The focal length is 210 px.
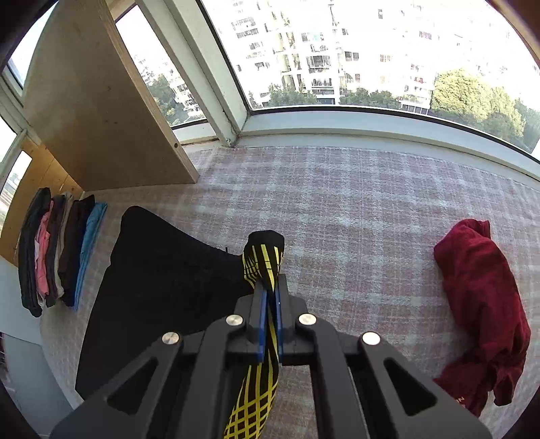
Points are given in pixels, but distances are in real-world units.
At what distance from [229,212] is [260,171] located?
0.070 m

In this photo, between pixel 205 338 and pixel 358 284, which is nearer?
pixel 205 338

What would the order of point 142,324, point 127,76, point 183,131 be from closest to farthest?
point 127,76, point 142,324, point 183,131

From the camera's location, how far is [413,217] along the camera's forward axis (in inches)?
7.55

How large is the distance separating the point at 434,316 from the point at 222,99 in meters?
0.367

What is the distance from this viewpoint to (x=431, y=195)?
194 mm

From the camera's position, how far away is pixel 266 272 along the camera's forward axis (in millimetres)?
112

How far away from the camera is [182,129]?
13.90 inches

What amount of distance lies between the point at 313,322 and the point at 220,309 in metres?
0.151

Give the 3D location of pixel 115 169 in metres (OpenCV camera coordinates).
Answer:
(-0.311, -0.113, 0.314)

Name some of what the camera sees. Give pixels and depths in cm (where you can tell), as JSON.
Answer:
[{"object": "crumpled dark red garment", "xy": [479, 304]}, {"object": "wooden panel", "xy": [98, 111]}, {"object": "shorts", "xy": [152, 287], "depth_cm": 23.1}]

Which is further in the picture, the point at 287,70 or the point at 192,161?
the point at 192,161

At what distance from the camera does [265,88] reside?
0.870ft

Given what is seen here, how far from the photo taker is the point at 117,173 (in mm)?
326

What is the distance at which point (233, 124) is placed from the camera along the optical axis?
0.945ft

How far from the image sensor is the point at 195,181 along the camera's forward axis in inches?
11.70

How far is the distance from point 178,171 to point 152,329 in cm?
22.7

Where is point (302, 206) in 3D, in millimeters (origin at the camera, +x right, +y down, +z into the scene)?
(35, -22, 234)
